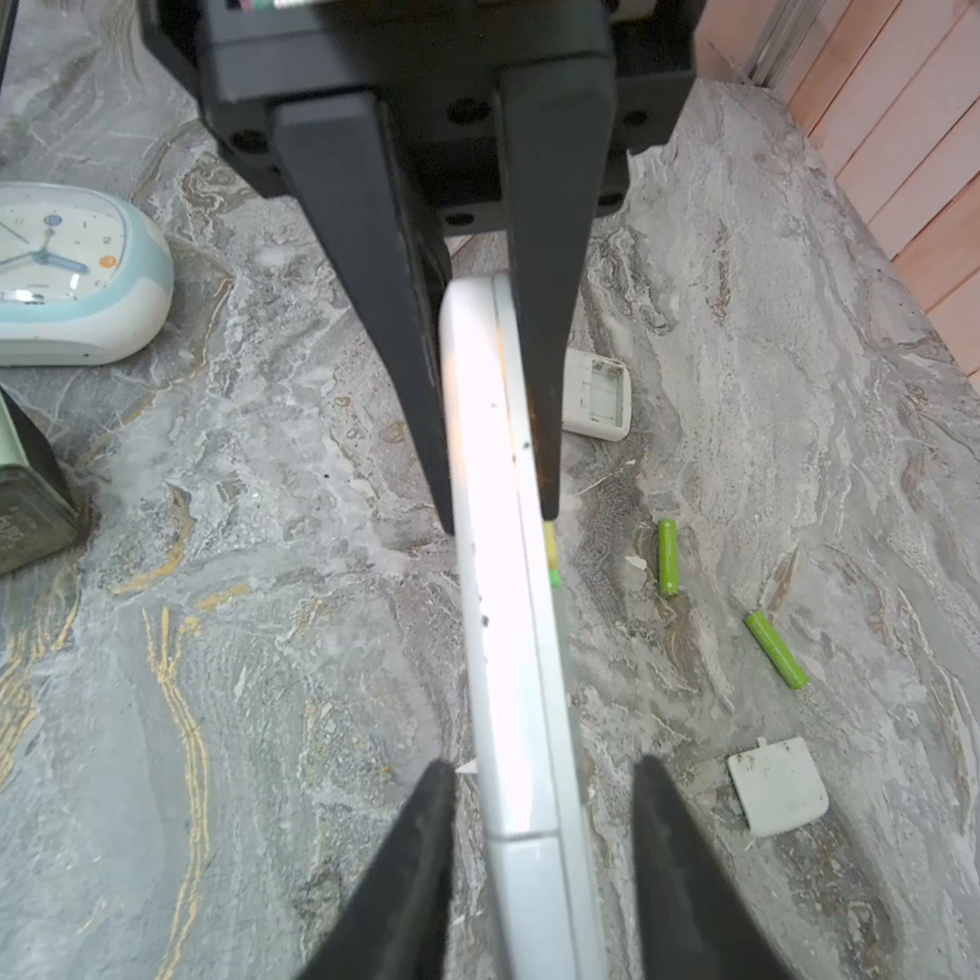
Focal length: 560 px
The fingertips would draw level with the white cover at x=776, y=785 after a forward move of 12.1 centimetres.
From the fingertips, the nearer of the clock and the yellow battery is the yellow battery.
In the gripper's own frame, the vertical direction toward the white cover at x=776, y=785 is down.
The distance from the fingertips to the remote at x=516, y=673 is 2.2 centimetres.
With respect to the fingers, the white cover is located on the right.
